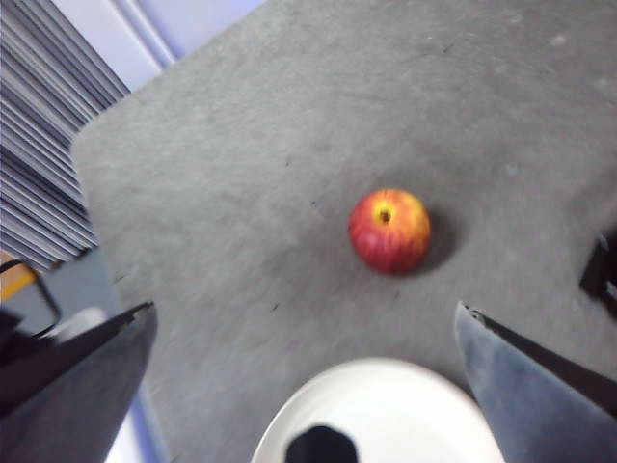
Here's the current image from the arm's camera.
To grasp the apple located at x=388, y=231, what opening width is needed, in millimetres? about 71 millimetres
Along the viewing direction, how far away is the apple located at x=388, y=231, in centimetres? about 36.4 centimetres
